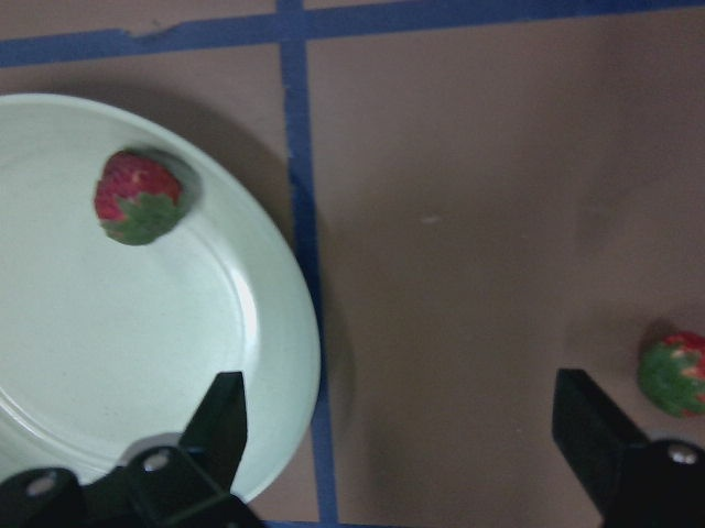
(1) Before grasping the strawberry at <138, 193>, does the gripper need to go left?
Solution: yes
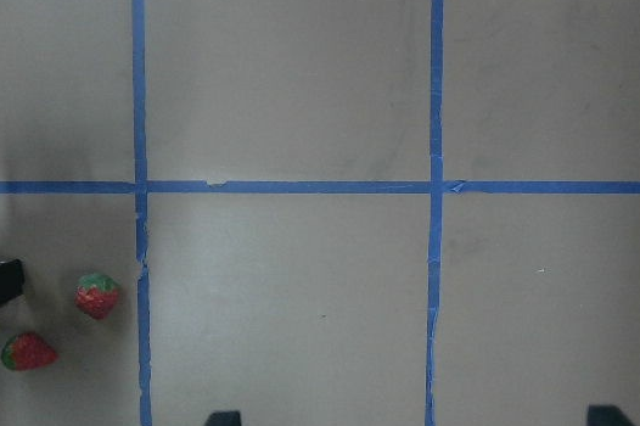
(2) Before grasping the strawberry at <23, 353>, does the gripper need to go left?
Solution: yes
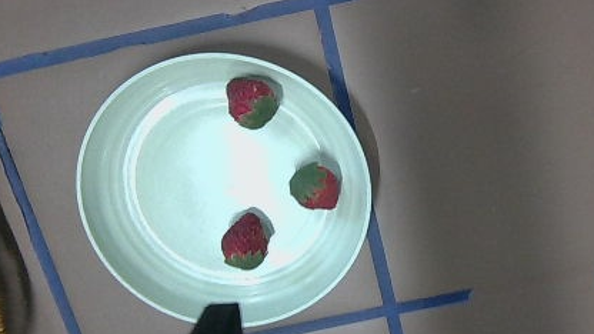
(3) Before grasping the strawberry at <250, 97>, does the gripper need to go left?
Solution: yes
